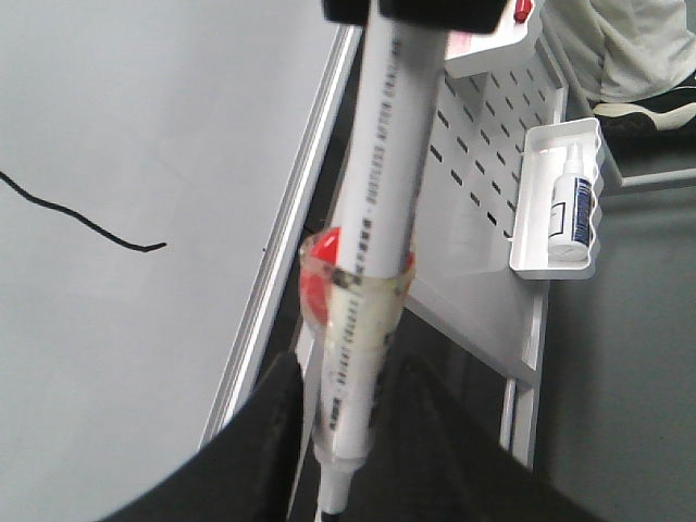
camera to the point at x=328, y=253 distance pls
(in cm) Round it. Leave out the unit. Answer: 12
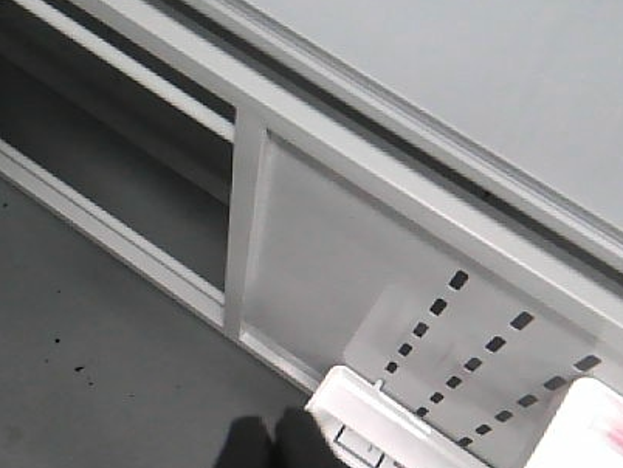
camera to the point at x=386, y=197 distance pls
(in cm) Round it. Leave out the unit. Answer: 39
